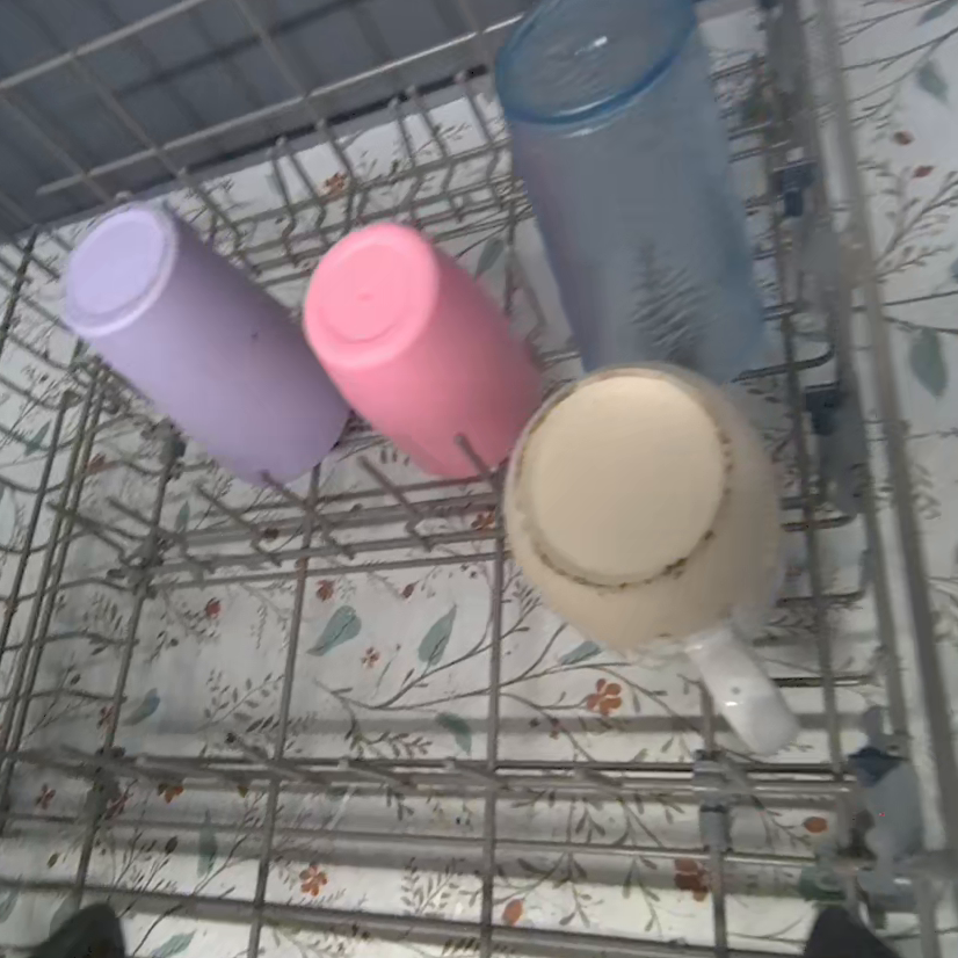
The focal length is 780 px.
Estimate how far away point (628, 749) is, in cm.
34.1
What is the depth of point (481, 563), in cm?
40.3
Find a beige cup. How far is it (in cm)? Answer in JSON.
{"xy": [639, 487], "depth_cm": 23.5}
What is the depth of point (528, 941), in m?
0.327
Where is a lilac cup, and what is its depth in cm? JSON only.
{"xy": [160, 304], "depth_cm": 32.1}
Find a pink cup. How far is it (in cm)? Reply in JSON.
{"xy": [430, 367], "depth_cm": 30.3}
